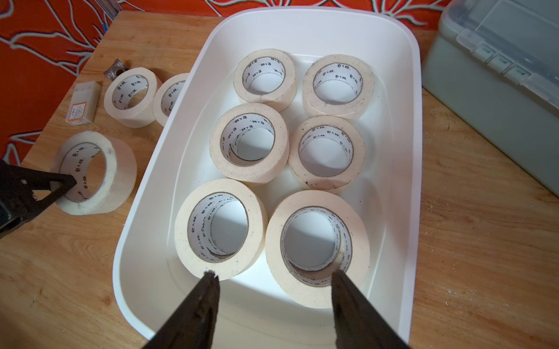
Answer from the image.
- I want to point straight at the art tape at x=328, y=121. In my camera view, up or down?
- Up
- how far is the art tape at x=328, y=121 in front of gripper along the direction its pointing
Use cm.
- 25.0 centimetres
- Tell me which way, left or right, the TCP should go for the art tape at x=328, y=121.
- Right
